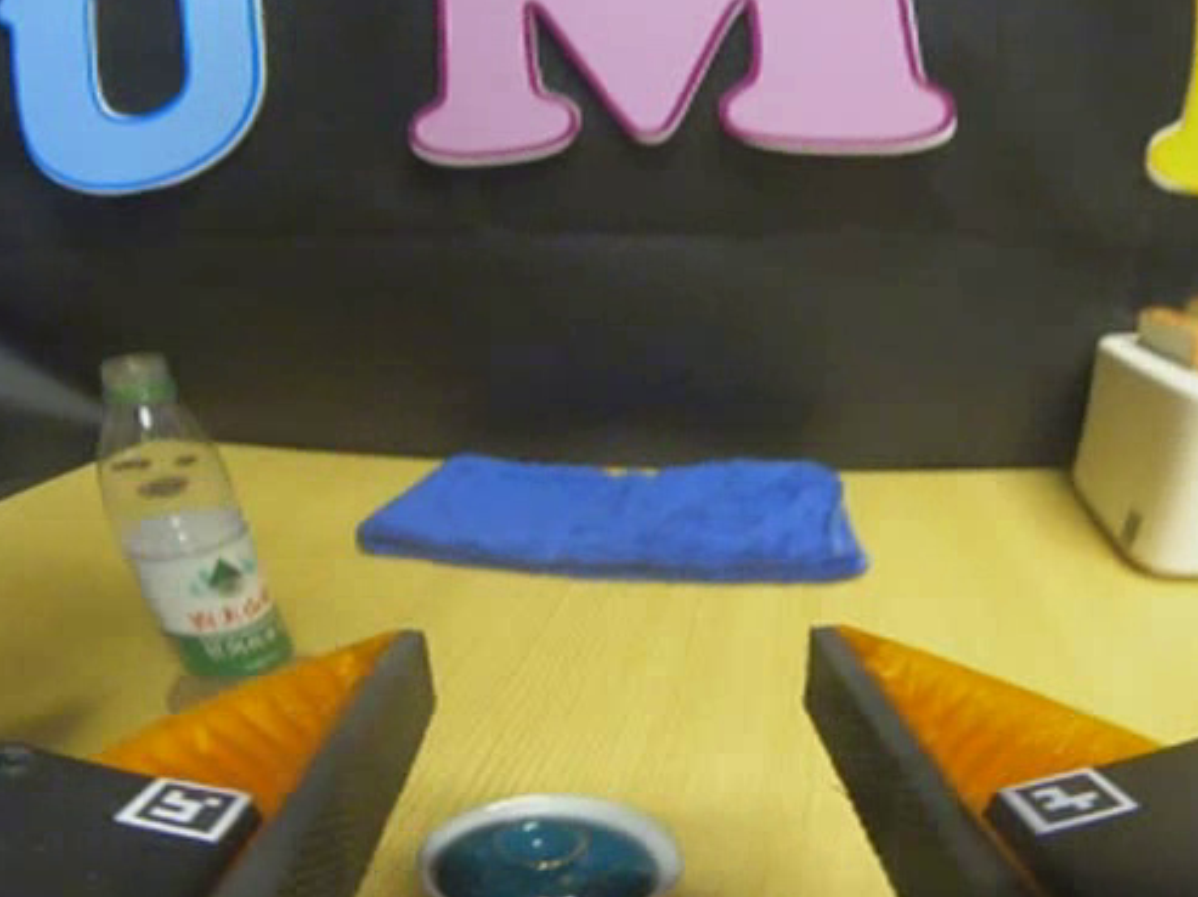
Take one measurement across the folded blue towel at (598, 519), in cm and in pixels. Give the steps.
True size ≈ 35.5 cm
Edge pixels: (370, 516), (849, 524)
Apparent size = √((849 - 370)² + (524 - 516)²) = 479 px
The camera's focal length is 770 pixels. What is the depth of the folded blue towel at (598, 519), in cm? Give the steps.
Depth = focal length · true size / apparent size = 770 · 35.5 / 479 = 57.1 cm
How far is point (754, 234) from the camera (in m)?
0.58
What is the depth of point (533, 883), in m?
0.21
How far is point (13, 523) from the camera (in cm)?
56.3
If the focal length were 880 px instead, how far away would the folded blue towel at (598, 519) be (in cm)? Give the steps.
Depth = focal length · true size / apparent size = 880 · 35.5 / 479 = 65.2 cm
